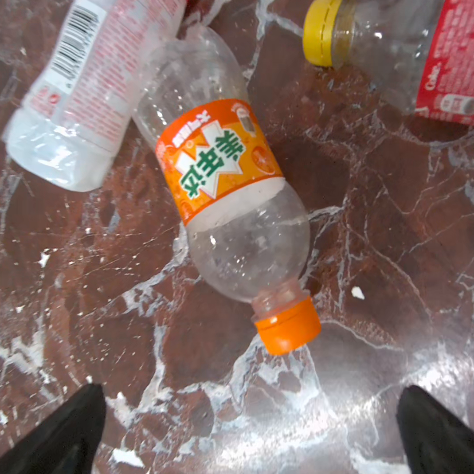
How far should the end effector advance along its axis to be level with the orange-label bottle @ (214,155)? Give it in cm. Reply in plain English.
Projected onto the approach axis, the distance from the fingertips to the orange-label bottle @ (214,155) comes to 7.1 cm.

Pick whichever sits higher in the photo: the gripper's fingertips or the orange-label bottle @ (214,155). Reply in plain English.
In the photo, the orange-label bottle @ (214,155) appears higher than the gripper's fingertips.

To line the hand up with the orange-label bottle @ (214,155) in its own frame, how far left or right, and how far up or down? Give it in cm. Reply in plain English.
To line the gripper up with the orange-label bottle @ (214,155) in its own frame, it should move 1.6 cm to the left and 5.4 cm up.

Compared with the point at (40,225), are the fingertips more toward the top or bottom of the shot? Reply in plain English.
The fingertips are nearer the bottom of the shot than the point at (40,225).

